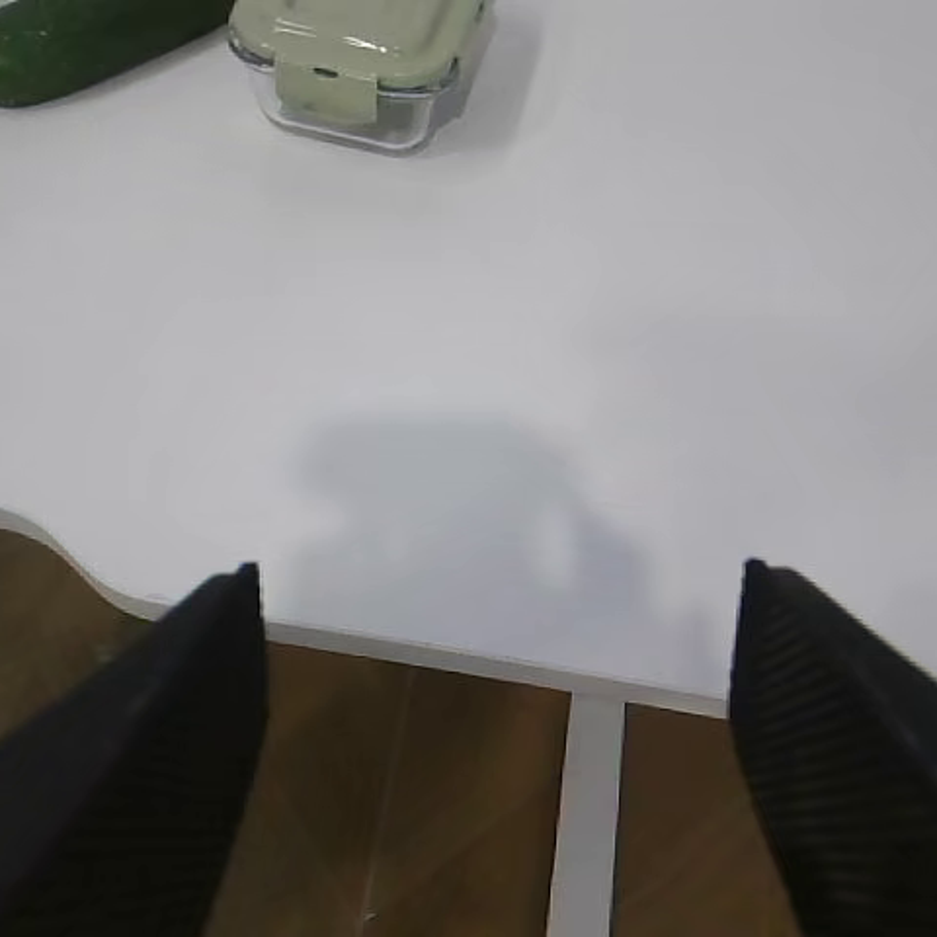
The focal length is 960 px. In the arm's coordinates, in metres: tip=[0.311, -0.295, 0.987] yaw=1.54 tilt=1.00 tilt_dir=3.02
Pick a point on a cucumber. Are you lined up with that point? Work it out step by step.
Cucumber: at (65, 43)
Where the gripper would land if it went straight down: (394, 875)
Gap right in the image ≈ -0.166 m
Gap up in the image ≈ 0.343 m
Image right, in the arm's axes = (cos(yaw), sin(yaw)) = (cos(1.54), sin(1.54)) = (0.031, 1.000)
Image up, in the arm's axes = (-sin(yaw), cos(yaw)) = (-1.000, 0.031)
Move = gap right × image right + gap up × image up = -0.166 × (0.031, 1.000) + 0.343 × (-1.000, 0.031) = (-0.348, -0.155) m
New position = tip + move = (0.311, -0.295) + (-0.348, -0.155) = (-0.037, -0.450) m
Length of the move = √((-0.348)² + (-0.155)²) = 0.381 m
Lined up (within 0.02 m)? 0.381 ≥ 0.02, so no
